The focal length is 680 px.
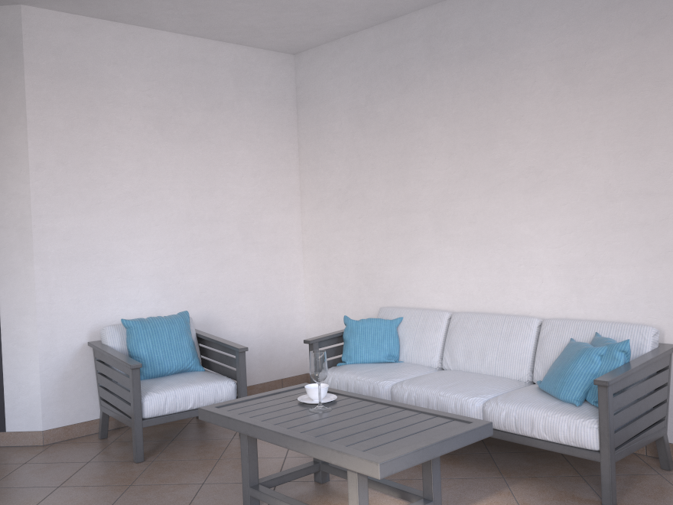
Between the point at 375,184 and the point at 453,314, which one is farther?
the point at 375,184

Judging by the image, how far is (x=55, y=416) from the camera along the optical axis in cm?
452

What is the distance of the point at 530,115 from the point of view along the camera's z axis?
14.0ft

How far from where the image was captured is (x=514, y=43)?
14.2 feet

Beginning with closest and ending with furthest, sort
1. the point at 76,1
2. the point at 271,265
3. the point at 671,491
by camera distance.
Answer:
the point at 671,491 < the point at 76,1 < the point at 271,265

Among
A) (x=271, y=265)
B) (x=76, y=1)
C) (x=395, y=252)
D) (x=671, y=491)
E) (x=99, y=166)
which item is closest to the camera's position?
(x=671, y=491)

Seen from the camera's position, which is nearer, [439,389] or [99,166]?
[439,389]

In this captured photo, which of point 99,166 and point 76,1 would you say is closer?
point 76,1

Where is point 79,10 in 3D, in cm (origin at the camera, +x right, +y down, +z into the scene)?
(-173, -164, 455)

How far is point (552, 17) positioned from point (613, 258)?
1.49 meters

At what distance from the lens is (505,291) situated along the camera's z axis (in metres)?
4.46

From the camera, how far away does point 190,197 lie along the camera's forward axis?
522 centimetres

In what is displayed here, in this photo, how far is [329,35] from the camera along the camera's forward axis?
5.40m

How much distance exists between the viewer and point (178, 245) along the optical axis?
515 cm

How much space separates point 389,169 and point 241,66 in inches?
60.6

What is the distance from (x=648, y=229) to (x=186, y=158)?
10.7 feet

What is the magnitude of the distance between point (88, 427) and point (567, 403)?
10.4 ft

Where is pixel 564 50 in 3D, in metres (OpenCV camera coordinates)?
(1.37, -1.21, 4.07)

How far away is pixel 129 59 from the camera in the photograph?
16.0ft

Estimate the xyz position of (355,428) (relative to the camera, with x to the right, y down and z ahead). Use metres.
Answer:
(0.08, 0.76, 2.96)

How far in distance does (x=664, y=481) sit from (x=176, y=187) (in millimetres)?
3716

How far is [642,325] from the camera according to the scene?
12.0ft

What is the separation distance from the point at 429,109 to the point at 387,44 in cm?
67
